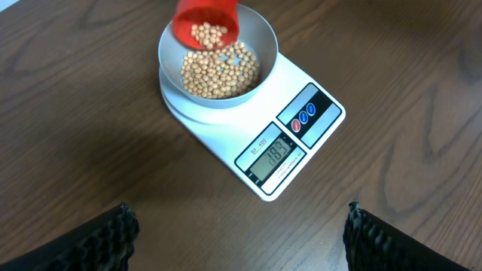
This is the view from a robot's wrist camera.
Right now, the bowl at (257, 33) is 0.232 meters from the gripper tips.
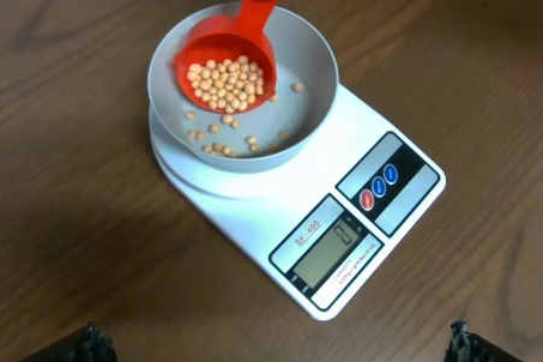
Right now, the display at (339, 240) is 0.190 meters from the gripper tips.
